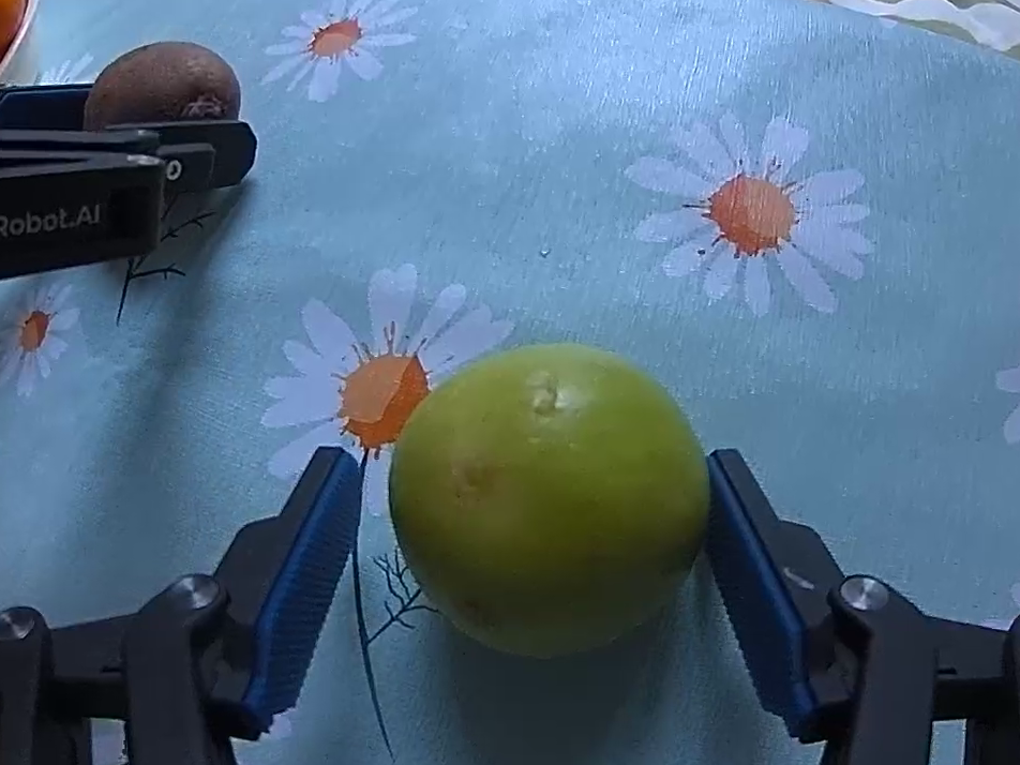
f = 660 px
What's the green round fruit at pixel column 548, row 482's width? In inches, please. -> 1.8 in
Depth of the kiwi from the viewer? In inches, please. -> 6.3 in
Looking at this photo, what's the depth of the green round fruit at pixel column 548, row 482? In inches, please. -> 3.3 in
